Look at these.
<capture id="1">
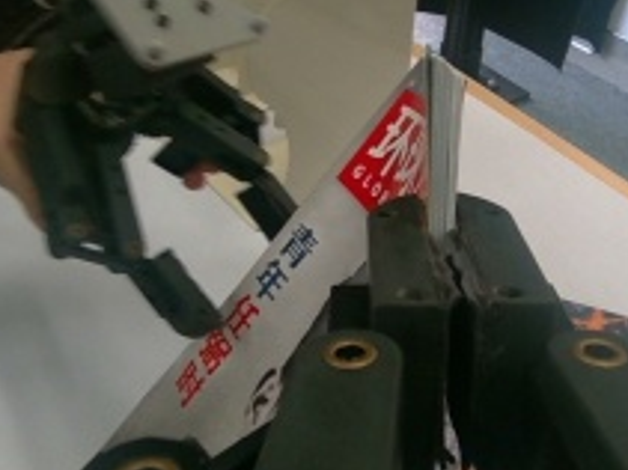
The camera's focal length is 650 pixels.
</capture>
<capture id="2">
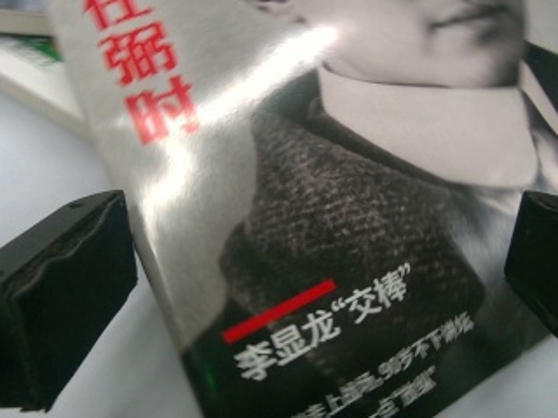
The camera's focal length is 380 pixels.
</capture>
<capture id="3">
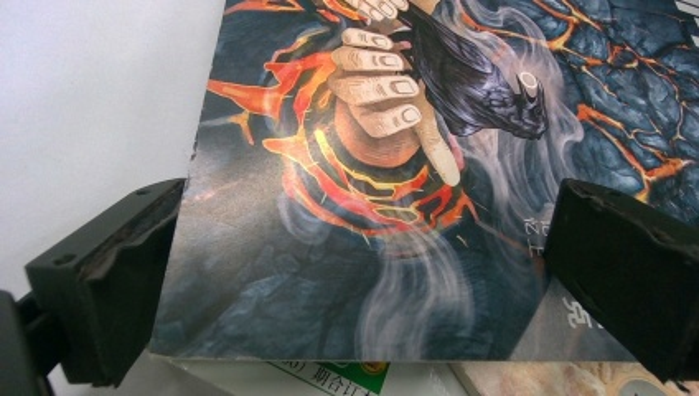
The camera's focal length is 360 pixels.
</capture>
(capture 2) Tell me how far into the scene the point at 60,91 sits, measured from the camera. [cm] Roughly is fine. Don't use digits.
twelve centimetres
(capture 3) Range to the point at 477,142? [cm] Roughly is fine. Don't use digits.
ten centimetres
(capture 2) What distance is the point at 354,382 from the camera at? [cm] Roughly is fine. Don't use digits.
eight centimetres
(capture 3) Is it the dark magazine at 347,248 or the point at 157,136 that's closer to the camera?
the dark magazine at 347,248
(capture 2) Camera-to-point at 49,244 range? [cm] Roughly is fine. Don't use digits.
six centimetres
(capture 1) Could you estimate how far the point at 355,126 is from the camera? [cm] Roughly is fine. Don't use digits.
forty-six centimetres
